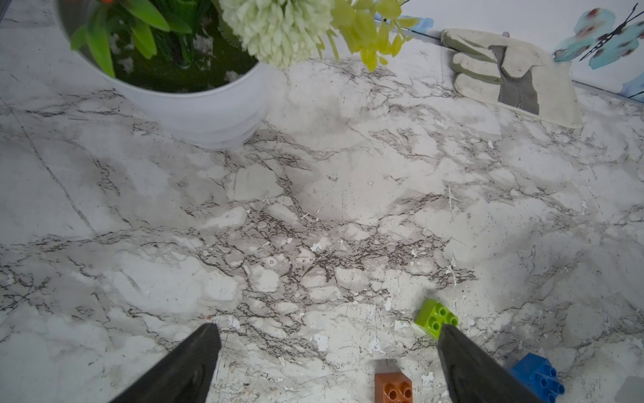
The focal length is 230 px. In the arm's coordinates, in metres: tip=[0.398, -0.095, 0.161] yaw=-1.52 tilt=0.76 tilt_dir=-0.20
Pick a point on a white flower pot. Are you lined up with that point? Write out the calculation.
White flower pot: pixel (195, 115)
Going straight down, the gripper lands at: (292, 295)
Gap right in the picture ≈ -0.078 m
Gap up in the picture ≈ 0.118 m
Picture right, in the arm's axes = (cos(yaw), sin(yaw)) = (cos(-1.52), sin(-1.52)) = (0.051, -0.999)
Picture up, in the arm's axes = (-sin(yaw), cos(yaw)) = (0.999, 0.051)
Move = gap right × picture right + gap up × picture up = -0.078 × (0.051, -0.999) + 0.118 × (0.999, 0.051) = (0.114, 0.084) m
Target = tip + move = (0.398, -0.095) + (0.114, 0.084) = (0.512, -0.011) m
Length of the move = √(0.114² + 0.084²) = 0.142 m
Lined up (within 0.02 m)? 0.142 ≥ 0.02, so no
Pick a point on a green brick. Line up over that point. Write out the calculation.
Green brick: pixel (435, 317)
Going straight down, the gripper lands at: (292, 295)
Gap right in the picture ≈ 0.151 m
Gap up in the picture ≈ -0.022 m
Picture right, in the arm's axes = (cos(yaw), sin(yaw)) = (cos(-1.52), sin(-1.52)) = (0.051, -0.999)
Picture up, in the arm's axes = (-sin(yaw), cos(yaw)) = (0.999, 0.051)
Move = gap right × picture right + gap up × picture up = 0.151 × (0.051, -0.999) + (-0.022) × (0.999, 0.051) = (-0.014, -0.152) m
Target = tip + move = (0.398, -0.095) + (-0.014, -0.152) = (0.384, -0.247) m
Length of the move = √((-0.014)² + (-0.152)²) = 0.153 m
Lined up already (within 0.02 m)? 0.153 ≥ 0.02, so no
